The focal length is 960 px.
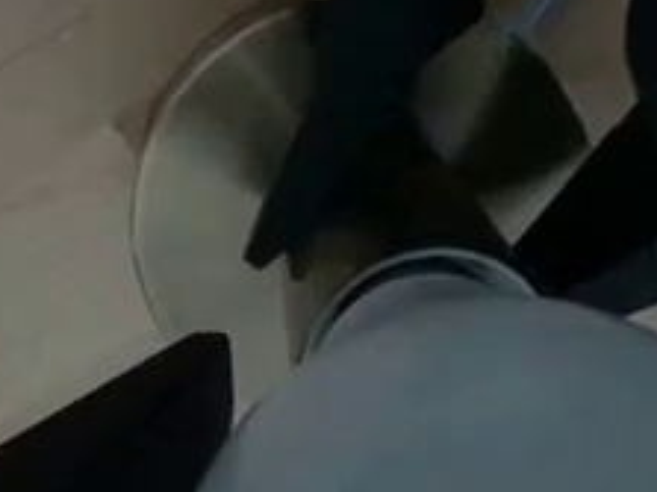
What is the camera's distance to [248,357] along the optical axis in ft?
0.67

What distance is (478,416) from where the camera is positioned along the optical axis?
6.1 cm

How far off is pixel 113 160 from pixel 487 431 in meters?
0.14

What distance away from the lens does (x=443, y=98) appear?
7.49 inches

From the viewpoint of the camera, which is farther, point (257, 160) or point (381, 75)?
point (257, 160)

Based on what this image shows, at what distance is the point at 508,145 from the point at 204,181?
0.204 ft

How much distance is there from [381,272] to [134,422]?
2.22 inches

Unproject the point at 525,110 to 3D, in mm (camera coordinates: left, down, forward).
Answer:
(-41, -28, 194)

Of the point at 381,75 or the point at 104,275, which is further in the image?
the point at 104,275

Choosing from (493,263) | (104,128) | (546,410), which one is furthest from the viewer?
(104,128)

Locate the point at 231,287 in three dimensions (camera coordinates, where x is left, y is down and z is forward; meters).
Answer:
(0.019, 0.008, 0.198)

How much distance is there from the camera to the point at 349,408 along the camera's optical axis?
0.214 feet

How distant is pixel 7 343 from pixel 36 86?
0.170 feet

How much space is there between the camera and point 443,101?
190 mm

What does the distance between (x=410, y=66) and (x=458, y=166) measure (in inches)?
2.66

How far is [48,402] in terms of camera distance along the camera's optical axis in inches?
7.87

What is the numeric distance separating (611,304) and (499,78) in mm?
58

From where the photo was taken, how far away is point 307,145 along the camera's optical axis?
0.15 meters

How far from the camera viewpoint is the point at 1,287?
0.19 m

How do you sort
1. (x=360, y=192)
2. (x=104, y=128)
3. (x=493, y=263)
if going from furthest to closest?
(x=104, y=128), (x=360, y=192), (x=493, y=263)

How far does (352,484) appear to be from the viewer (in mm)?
61

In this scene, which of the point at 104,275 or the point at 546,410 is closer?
the point at 546,410

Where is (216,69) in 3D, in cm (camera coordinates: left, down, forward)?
(2.1, -3.4, 18.2)
